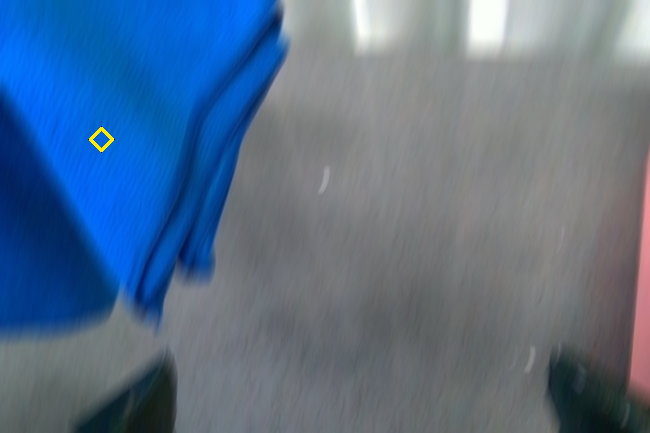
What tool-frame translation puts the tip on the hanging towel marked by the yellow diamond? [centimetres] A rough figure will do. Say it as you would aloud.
left eight centimetres, then up three centimetres, then forward eight centimetres
